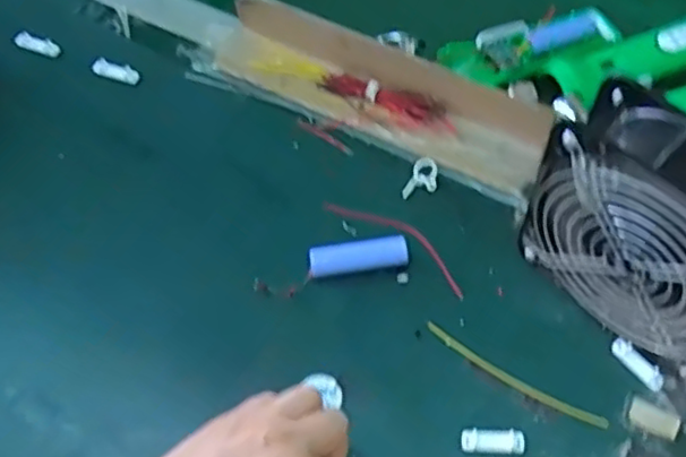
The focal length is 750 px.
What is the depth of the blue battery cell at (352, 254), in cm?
50.4
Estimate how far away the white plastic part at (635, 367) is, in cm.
48.0
